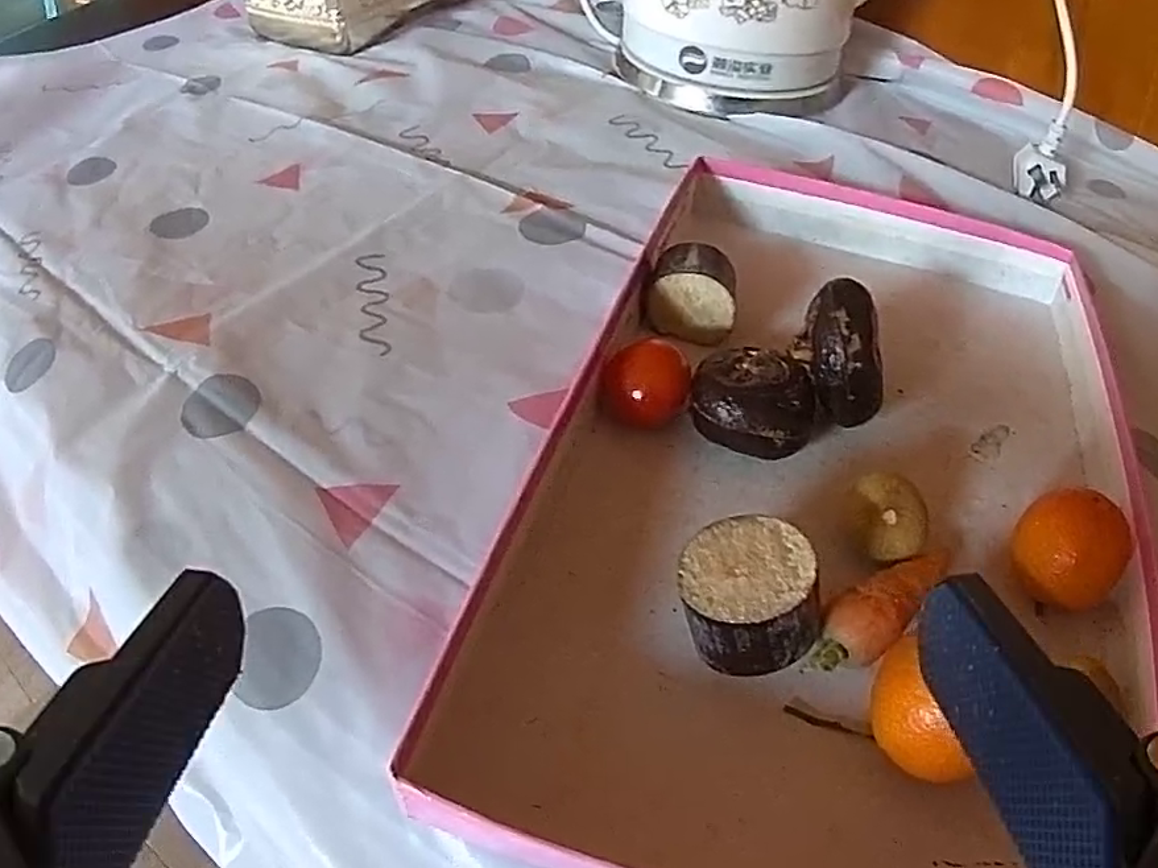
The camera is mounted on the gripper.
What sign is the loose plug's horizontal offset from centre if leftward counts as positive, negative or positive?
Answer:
negative
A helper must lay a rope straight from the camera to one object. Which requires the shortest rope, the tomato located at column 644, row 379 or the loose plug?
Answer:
the tomato
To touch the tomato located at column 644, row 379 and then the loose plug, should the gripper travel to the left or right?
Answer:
right
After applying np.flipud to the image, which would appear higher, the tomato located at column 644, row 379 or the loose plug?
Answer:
the tomato
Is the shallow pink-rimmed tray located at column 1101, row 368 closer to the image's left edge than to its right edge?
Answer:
no
